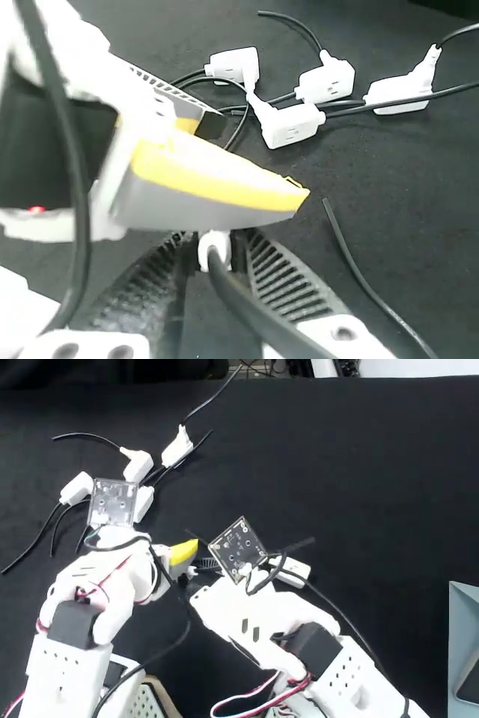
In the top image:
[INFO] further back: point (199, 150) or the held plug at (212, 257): the held plug at (212, 257)
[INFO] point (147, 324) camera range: 8 cm
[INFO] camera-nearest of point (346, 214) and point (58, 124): point (58, 124)
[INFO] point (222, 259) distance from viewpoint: 12 cm
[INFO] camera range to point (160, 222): 8 cm
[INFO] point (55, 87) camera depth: 6 cm
